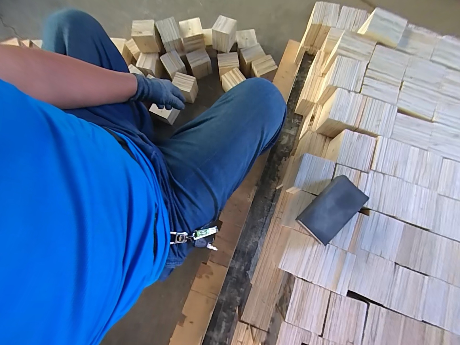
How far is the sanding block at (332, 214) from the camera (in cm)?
46.2
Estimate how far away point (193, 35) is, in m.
0.89
